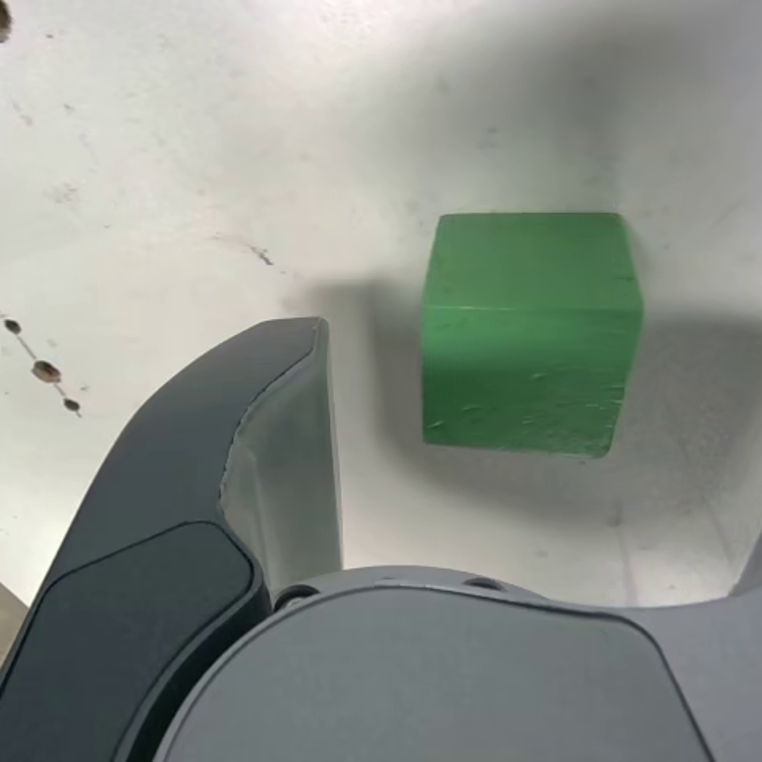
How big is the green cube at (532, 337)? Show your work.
Physical span ≈ 5.4 cm
Endpoints: (532, 213), (532, 451)
Span in the image = 451 − 213 = 238 px
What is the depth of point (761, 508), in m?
0.183
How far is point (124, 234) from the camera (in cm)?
17.5
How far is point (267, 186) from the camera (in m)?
0.155
